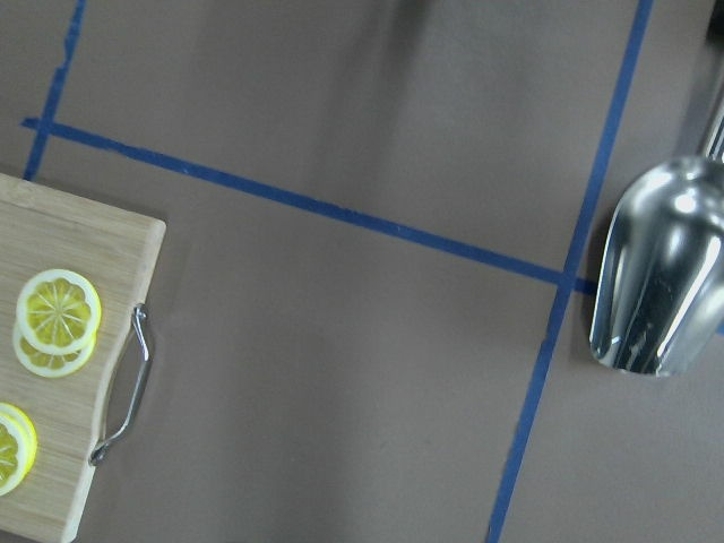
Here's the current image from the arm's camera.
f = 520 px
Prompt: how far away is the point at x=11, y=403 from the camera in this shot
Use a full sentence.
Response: The camera sees the point at x=11, y=403 at a depth of 36.8 cm.

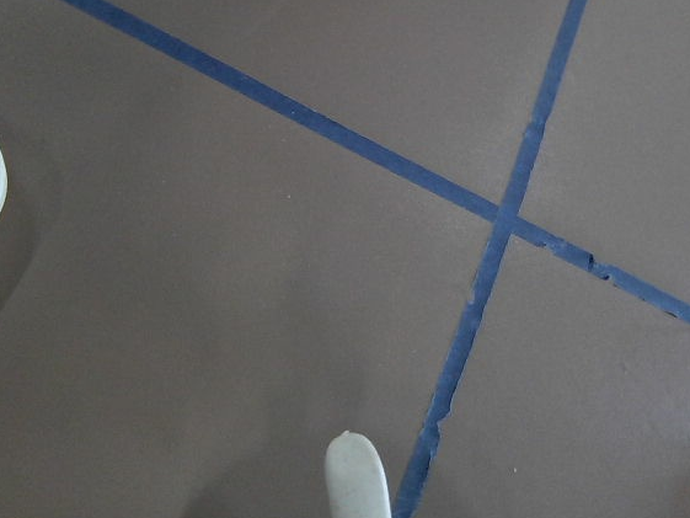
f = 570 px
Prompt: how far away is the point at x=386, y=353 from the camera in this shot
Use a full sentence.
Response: The camera sees the point at x=386, y=353 at a depth of 24.9 cm.

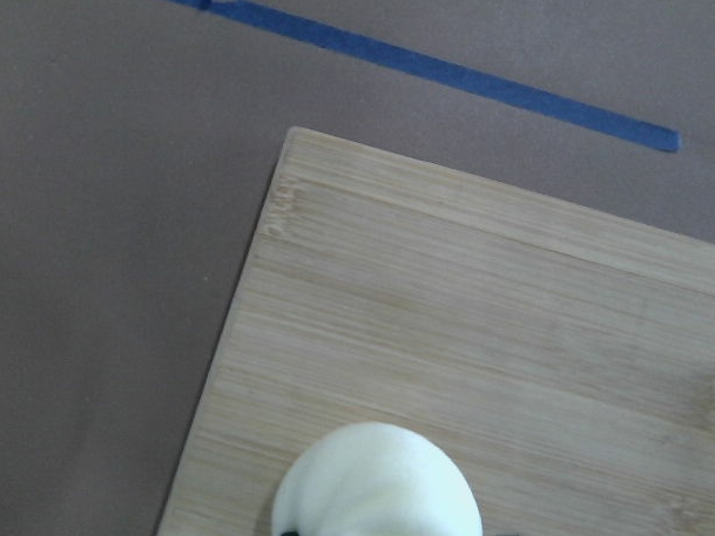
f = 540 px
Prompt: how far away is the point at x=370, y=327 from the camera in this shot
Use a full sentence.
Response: The camera sees the point at x=370, y=327 at a depth of 18.2 cm.

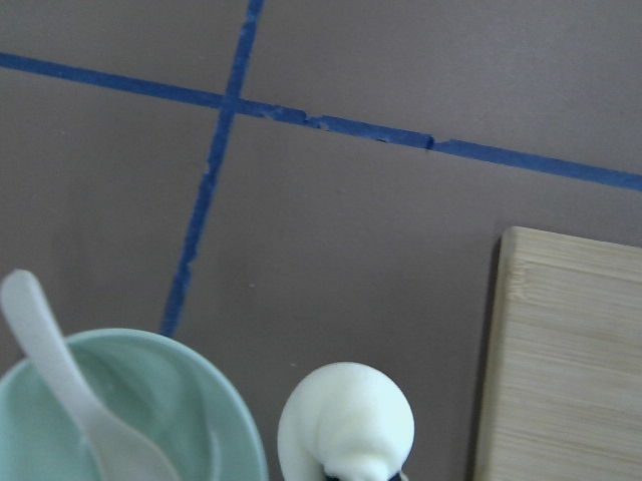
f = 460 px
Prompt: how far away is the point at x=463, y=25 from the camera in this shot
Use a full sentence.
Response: The camera sees the point at x=463, y=25 at a depth of 29.9 cm.

